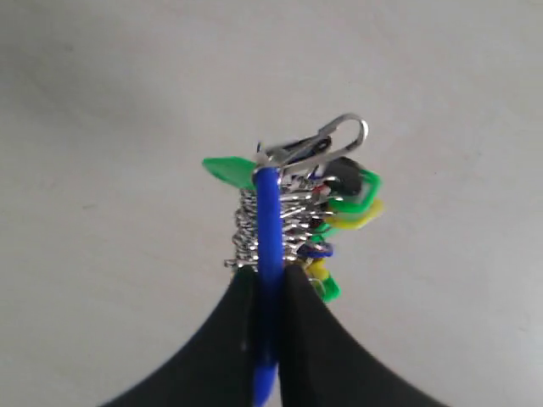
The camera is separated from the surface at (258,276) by 0.108m.
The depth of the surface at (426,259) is 0.360m.
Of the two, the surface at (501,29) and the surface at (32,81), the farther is the surface at (501,29).
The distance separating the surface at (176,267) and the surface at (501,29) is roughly 0.319m.
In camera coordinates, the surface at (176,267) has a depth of 0.324m.
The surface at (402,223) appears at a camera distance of 0.351m.
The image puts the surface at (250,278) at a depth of 0.107m.
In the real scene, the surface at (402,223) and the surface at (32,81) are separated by 0.297m, point to point.
